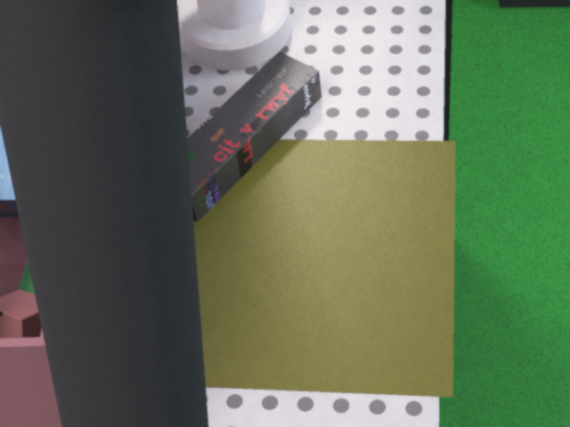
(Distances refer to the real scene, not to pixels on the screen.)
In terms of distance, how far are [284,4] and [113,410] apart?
28.65 inches

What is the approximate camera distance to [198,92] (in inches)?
43.73

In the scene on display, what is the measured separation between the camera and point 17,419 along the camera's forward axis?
0.762 metres

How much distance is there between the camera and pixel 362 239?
3.228 ft

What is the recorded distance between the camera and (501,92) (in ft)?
6.684

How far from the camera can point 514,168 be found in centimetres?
192.9

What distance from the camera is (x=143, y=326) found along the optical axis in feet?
1.414

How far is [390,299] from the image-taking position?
94.4cm

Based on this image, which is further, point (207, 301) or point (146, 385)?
point (207, 301)

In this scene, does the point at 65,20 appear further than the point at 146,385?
No

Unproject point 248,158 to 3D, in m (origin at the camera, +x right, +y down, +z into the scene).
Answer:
(-0.032, -0.049, 1.033)

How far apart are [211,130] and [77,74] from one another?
26.57 inches

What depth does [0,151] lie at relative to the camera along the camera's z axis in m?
0.921

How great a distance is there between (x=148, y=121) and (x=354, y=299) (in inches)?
23.18

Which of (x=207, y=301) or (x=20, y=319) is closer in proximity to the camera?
(x=20, y=319)

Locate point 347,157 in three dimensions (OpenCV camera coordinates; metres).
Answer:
(0.057, -0.050, 1.042)

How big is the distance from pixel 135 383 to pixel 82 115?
0.130m

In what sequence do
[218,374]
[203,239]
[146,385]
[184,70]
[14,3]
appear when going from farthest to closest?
1. [184,70]
2. [203,239]
3. [218,374]
4. [146,385]
5. [14,3]

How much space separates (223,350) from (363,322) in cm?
11.5

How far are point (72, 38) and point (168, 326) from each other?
5.34 inches

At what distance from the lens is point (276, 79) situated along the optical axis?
105.9 cm

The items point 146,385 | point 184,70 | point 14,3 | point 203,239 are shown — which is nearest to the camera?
point 14,3

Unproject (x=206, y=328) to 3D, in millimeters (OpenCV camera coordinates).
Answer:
(-65, 94, 943)
